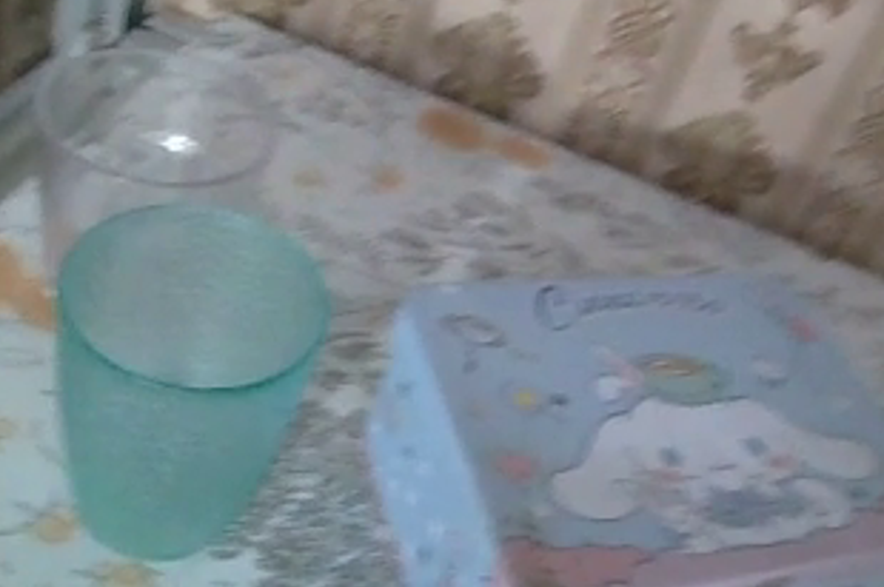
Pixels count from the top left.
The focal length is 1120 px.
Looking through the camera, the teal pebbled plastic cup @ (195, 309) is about 33.1 cm away.
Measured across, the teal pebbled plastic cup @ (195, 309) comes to 6.8 cm.
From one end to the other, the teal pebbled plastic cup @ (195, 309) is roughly 11.1 cm.
